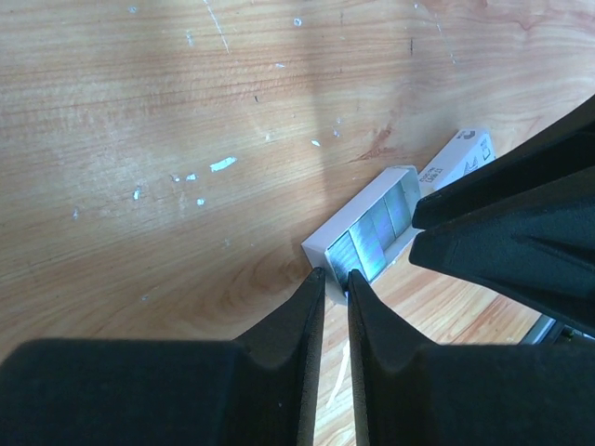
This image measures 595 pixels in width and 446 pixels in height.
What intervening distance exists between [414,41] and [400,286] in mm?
115

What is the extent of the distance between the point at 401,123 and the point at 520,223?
78 millimetres

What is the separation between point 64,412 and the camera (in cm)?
3.2

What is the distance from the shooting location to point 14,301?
0.097 m

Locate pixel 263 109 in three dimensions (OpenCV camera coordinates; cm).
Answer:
(-1.1, -3.6, 13.1)

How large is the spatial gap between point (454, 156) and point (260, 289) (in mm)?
115

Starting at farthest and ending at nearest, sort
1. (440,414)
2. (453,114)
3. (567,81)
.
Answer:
(567,81) > (453,114) > (440,414)

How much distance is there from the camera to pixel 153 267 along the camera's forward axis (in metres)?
0.116

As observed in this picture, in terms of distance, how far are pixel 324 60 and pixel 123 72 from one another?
0.070m

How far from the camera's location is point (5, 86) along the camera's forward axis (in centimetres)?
9.0

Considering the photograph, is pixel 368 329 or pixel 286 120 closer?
pixel 368 329

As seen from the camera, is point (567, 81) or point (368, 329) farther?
point (567, 81)

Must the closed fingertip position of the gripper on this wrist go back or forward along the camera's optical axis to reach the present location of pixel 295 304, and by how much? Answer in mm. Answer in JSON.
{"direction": "back", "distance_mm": 42}

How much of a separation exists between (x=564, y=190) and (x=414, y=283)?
0.346 ft

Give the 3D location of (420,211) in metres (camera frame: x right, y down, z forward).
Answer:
(0.049, -0.005, 0.156)

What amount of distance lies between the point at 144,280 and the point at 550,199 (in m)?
0.118

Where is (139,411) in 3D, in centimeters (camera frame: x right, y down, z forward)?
(-1.2, 1.5, 3.2)

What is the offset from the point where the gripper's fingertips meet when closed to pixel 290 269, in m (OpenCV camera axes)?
(-0.016, -0.003, 0.000)

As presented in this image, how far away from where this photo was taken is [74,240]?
0.103 m

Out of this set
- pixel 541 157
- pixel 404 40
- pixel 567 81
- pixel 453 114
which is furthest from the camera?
pixel 567 81

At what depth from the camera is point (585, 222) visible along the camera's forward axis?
0.357 ft

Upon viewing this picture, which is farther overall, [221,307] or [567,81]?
[567,81]

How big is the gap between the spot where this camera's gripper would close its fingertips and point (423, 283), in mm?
84

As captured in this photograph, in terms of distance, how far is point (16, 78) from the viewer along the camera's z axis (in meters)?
0.091

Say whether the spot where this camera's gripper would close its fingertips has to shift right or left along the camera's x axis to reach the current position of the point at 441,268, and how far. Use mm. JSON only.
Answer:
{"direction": "right", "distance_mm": 36}

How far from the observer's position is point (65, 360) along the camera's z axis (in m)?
0.035

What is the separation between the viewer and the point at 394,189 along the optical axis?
163 mm
